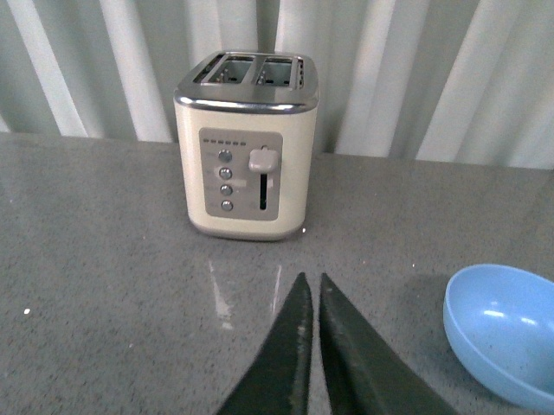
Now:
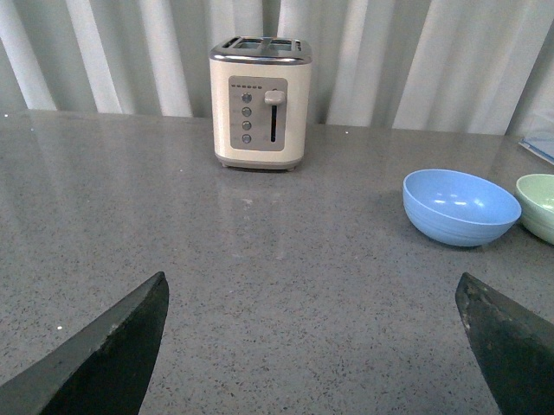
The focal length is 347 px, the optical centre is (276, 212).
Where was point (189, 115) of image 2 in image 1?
[168, 140]
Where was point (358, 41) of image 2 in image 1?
[379, 55]
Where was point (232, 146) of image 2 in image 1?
[208, 213]
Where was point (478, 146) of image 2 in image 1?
[525, 189]
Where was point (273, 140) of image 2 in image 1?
[262, 208]
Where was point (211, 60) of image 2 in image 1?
[177, 105]
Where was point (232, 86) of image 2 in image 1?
[204, 140]
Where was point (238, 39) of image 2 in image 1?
[222, 56]
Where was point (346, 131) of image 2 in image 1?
[360, 166]
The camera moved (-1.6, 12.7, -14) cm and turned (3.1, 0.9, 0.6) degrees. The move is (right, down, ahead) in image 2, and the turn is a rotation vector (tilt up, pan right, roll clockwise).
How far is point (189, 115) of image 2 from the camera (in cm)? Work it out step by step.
Same point in image 1: (168, 140)
Lens distortion: small
Without the rotation = (168, 140) rotated by (-3.1, -0.9, -0.6) degrees = (162, 160)
Parallax in y = 160 - 115 = 45 px
Pixels from centre = 160 - 212 = -52 px
Depth = (focal length × move down - pixels from centre × move ahead) / parallax = (347 × 12.7 - (-52) × (-14)) / 45 = (4406.9 - 728) / 45 = 3678.9 / 45 = 81.8 cm
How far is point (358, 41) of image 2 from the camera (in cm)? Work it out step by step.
Same point in image 1: (379, 55)
Lens distortion: small
Without the rotation = (379, 55) rotated by (-3.1, -0.9, -0.6) degrees = (369, 77)
Parallax in y = 77 - 41 = 36 px
Pixels from centre = 77 - 212 = -135 px
Depth = (focal length × move down - pixels from centre × move ahead) / parallax = (347 × 12.7 - (-135) × (-14)) / 36 = (4406.9 - 1890) / 36 = 2516.9 / 36 = 69.9 cm
